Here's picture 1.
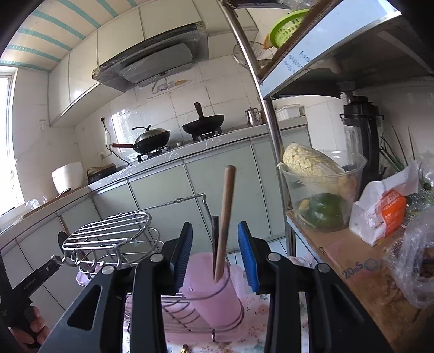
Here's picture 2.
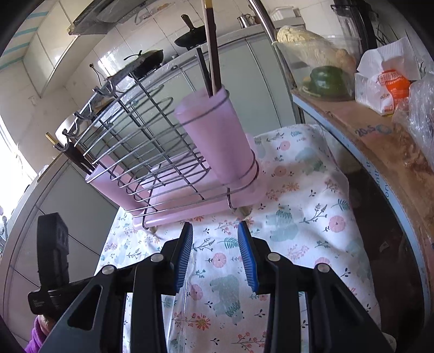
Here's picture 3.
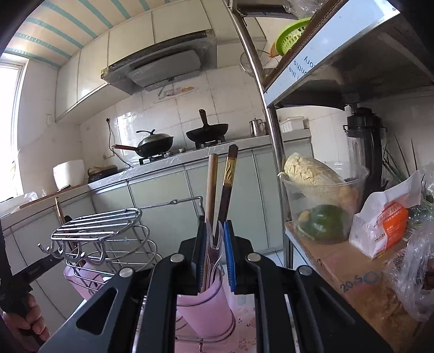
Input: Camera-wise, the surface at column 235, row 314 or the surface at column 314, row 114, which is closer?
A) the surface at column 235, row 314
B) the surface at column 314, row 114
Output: A
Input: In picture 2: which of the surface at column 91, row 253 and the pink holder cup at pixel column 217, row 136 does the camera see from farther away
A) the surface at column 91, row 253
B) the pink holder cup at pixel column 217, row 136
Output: A
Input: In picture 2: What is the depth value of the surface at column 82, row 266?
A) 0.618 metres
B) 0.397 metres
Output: A
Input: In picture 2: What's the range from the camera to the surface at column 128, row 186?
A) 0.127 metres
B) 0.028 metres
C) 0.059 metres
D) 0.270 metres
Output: D
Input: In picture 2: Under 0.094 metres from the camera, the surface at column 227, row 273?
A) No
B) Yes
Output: A
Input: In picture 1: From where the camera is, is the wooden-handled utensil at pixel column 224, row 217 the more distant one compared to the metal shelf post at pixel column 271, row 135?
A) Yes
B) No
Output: B
